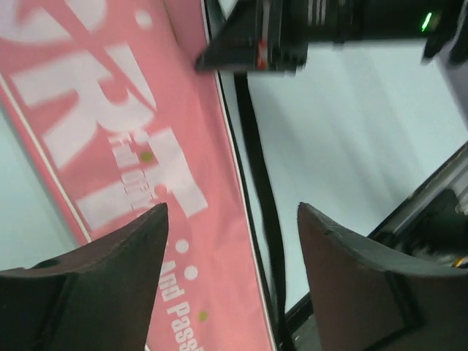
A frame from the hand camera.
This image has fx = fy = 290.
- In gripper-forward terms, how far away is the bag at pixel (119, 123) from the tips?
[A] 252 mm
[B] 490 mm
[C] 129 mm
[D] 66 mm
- C
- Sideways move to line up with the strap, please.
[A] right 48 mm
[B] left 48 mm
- A
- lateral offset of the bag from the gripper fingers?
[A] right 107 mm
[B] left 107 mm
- B
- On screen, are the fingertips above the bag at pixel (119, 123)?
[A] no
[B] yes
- A
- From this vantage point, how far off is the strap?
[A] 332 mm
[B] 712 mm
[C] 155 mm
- A
